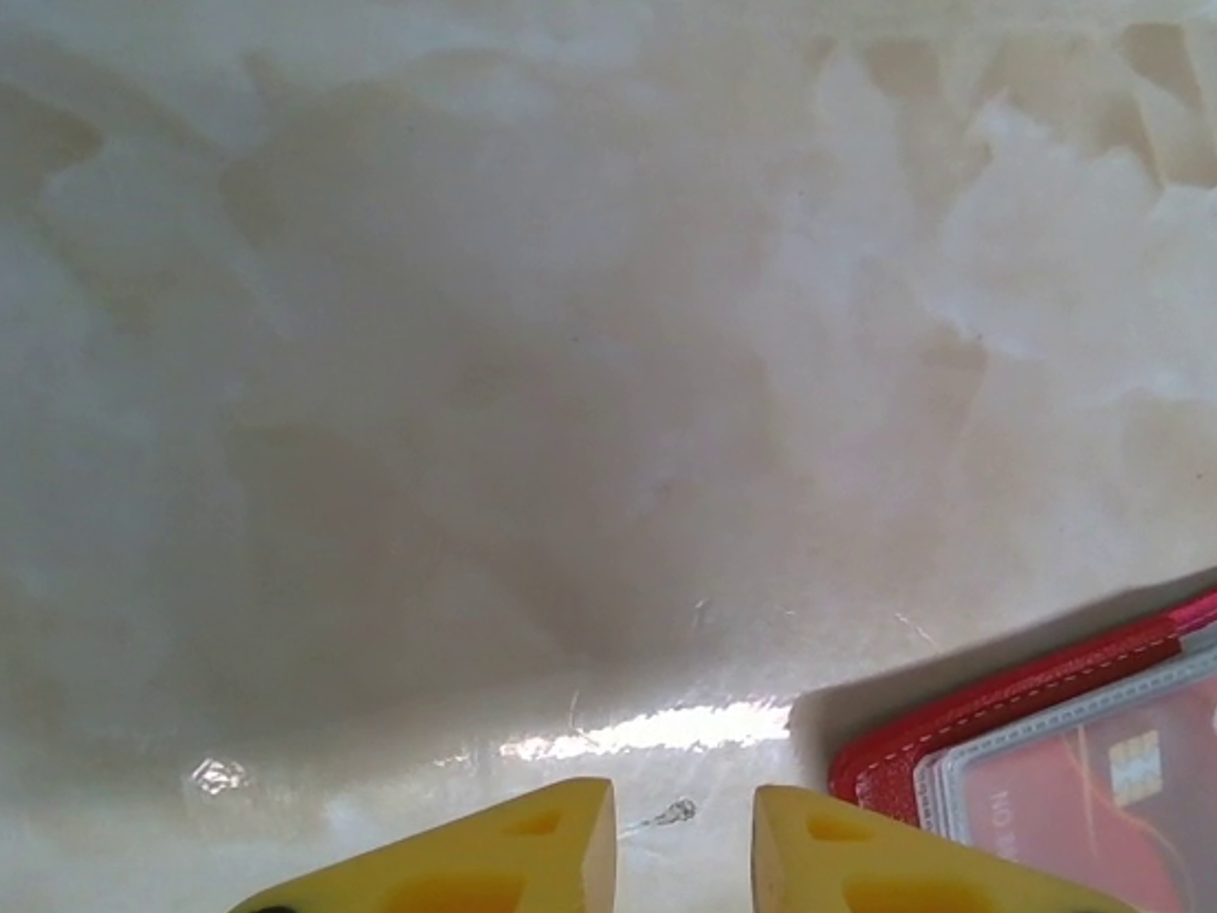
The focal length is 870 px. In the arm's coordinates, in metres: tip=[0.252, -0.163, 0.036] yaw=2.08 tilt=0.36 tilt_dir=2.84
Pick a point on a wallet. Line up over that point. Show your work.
Wallet: pixel (1189, 764)
Going straight down, the gripper lands at: (636, 724)
Offset right in the picture ≈ 0.081 m
Offset up in the picture ≈ -0.010 m
Picture right, in the arm's axes = (cos(yaw), sin(yaw)) = (cos(2.08), sin(2.08)) = (-0.487, 0.873)
Picture up, in the arm's axes = (-sin(yaw), cos(yaw)) = (-0.873, -0.487)
Move = offset right · picture right + offset up · picture up = 0.081 · (-0.487, 0.873) + (-0.010) · (-0.873, -0.487) = (-0.031, 0.076) m
Target = tip + move = (0.252, -0.163) + (-0.031, 0.076) = (0.221, -0.087) m
Distance to move = √((-0.031)² + 0.076²) = 0.082 m
Lined up before moving (within 0.02 m)? 0.082 ≥ 0.02, so no
